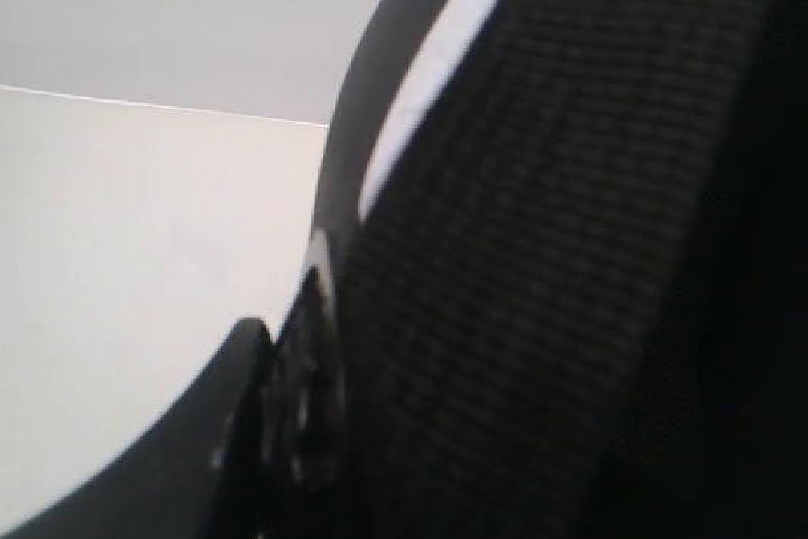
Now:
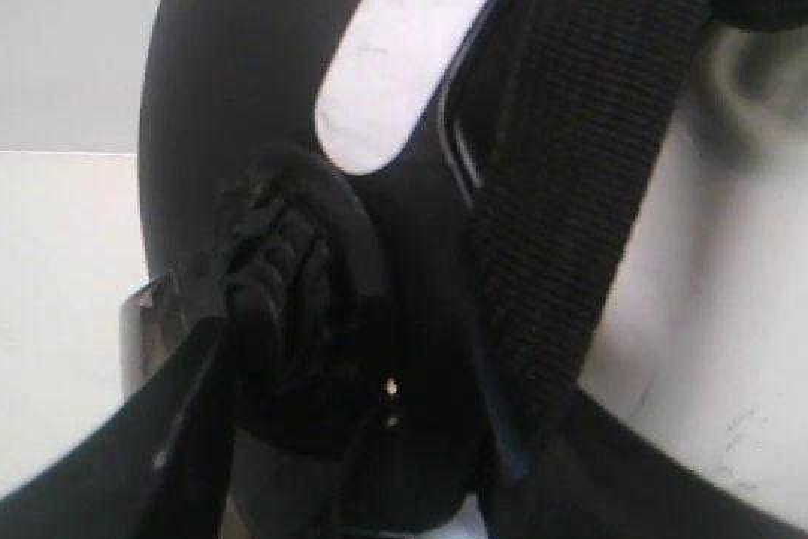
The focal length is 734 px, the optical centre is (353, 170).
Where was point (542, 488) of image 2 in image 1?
on the gripper
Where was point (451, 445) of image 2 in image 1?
moved
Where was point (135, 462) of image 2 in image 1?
on the gripper
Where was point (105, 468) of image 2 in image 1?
on the gripper
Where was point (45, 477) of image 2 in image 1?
on the gripper
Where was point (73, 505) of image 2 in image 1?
on the gripper
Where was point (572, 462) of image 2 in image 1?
on the gripper
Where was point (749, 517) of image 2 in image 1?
on the gripper
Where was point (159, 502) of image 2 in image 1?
on the gripper
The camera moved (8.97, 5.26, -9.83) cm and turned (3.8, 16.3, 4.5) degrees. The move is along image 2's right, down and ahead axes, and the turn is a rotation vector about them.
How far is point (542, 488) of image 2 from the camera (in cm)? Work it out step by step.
In image 1: it moves with the camera, so can't triangulate
Depth by eye ≈ 7.6 cm
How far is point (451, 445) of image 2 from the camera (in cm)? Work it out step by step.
In image 1: it moved, so can't triangulate
Depth by eye ≈ 10.0 cm
